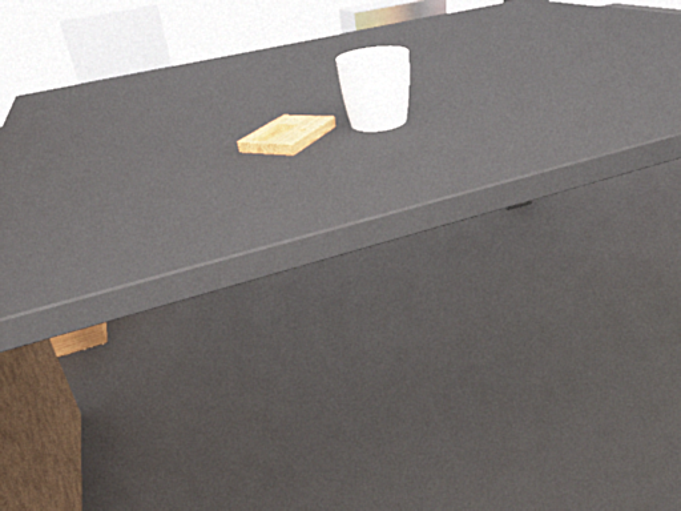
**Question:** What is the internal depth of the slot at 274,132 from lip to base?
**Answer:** 0.009 meters

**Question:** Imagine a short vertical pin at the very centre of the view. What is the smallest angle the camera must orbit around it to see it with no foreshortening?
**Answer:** 28 degrees

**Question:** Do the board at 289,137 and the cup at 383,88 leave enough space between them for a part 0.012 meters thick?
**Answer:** Yes

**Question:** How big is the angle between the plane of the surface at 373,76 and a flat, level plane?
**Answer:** 87 degrees

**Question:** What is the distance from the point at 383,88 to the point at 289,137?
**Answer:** 0.129 meters

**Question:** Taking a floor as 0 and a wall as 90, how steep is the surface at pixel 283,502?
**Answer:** 0 degrees

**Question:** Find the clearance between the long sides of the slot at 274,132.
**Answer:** 0.030 meters

